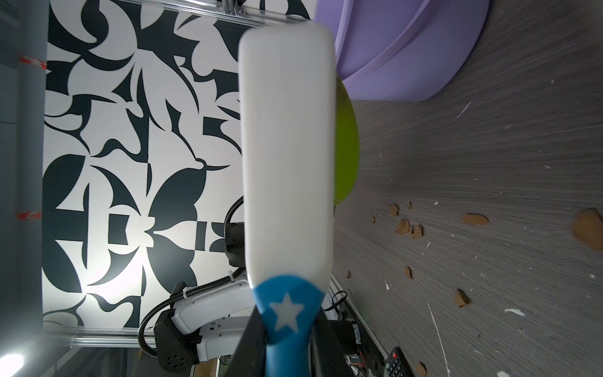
Question: Order pixel (205, 294) and pixel (104, 71) by distance to the camera: which is closest?
Answer: Pixel (205, 294)

Question: Which is nearer in depth, pixel (515, 33) or the white brush seen at (287, 146)?
Answer: The white brush seen at (287, 146)

Question: Is pixel (409, 189) nearer than 57 centimetres to the camera or not? Yes or no?
Answer: Yes

Question: Range to pixel (252, 324)?
Answer: 7 centimetres

Question: More than 9 centimetres between the camera and pixel (260, 234)? Yes or no?
Answer: No

